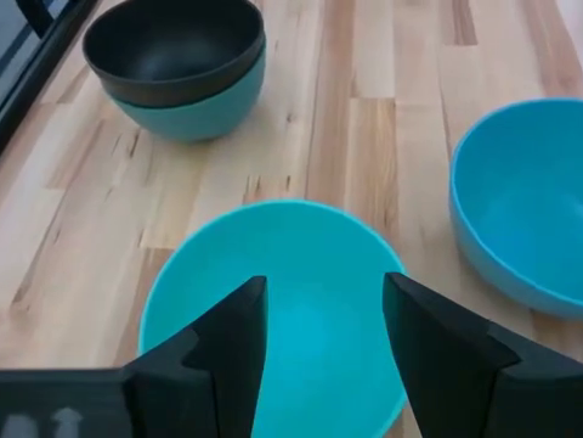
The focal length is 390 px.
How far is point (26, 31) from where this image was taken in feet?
7.146

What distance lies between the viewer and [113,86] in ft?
0.996

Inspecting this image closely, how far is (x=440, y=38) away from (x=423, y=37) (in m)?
0.018

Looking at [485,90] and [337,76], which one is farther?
[337,76]

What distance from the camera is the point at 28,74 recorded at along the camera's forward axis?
45.3cm

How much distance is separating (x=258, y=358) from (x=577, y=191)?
0.982 ft

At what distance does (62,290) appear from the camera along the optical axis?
31.4 centimetres

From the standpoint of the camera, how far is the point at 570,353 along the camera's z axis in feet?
0.832

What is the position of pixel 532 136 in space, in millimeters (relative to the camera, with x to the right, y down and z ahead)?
(172, -59, 281)

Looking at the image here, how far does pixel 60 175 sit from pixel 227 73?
0.206m

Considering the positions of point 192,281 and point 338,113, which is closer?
point 192,281

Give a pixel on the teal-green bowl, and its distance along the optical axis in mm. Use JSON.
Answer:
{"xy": [192, 116], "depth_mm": 319}

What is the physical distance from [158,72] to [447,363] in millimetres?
390

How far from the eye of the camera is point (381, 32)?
450 mm

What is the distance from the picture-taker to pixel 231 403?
6.6 centimetres

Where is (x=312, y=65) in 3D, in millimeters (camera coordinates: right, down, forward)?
(23, -168, 431)

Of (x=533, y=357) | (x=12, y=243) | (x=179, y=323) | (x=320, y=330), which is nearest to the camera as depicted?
(x=533, y=357)

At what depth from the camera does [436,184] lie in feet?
1.090
